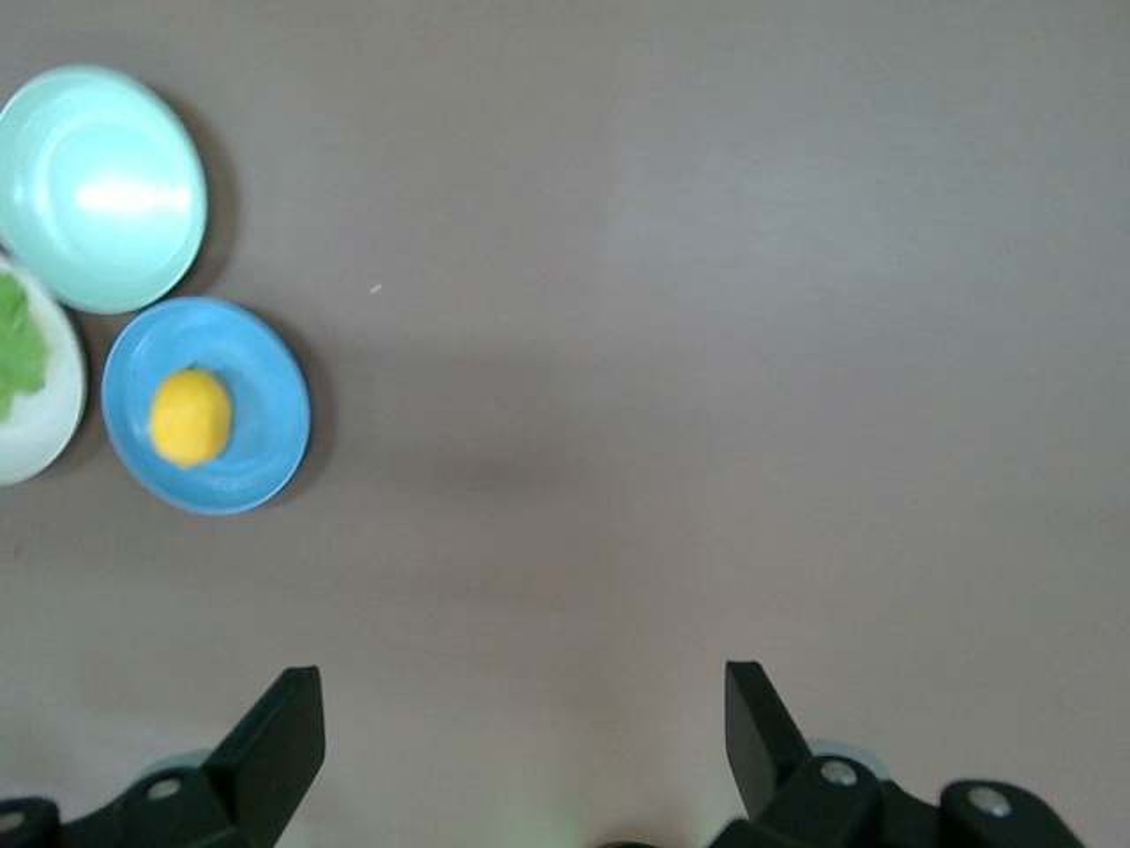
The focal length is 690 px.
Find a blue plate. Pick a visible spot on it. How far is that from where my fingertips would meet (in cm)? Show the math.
Where the fingertips would meet: at (524, 675), depth ~ 16.4 cm
Blue plate: at (218, 336), depth ~ 62.1 cm
Ahead = object depth - fingertip depth = 62.1 - 16.4 = 45.7 cm
Right of the fingertips ~ -31.1 cm
Down from the fingertips ~ -14.2 cm
Straight-line distance = sqrt(ahead**2 + right**2 + down**2) = sqrt(45.7**2 + (-31.1)**2 + (-14.2)**2) = 57.1 cm
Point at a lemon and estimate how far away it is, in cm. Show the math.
Position in the image: (189, 414)
Edge pixels: (189, 368), (189, 467)
Apparent size = 467 - 368 = 99 px
Real size ~ 8.8 cm
Distance from the camera = focal length * real size / apparent size = 690 * 8.8 / 99 = 61.3 cm
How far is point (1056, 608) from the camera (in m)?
0.60
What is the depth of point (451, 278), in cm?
59.8
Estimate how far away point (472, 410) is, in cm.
62.4
